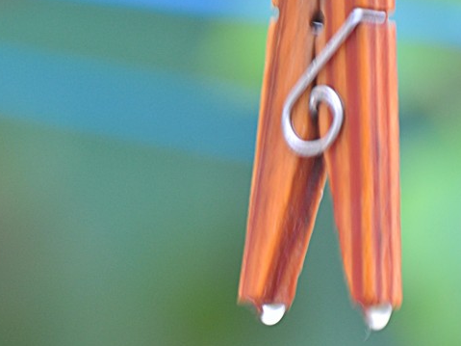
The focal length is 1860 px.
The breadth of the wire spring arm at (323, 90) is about 0.7 cm.
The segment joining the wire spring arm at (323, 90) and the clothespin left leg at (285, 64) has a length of 0.9 cm.
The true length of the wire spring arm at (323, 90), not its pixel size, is 2.3 cm.
